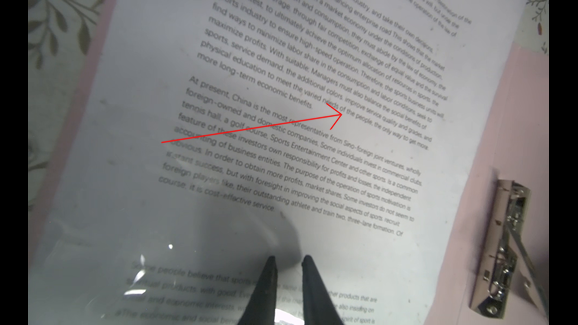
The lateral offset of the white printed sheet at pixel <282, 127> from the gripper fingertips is 2 millimeters to the left.
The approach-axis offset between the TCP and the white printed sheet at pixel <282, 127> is 28 millimeters.
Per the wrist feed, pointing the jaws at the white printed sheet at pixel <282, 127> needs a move up.
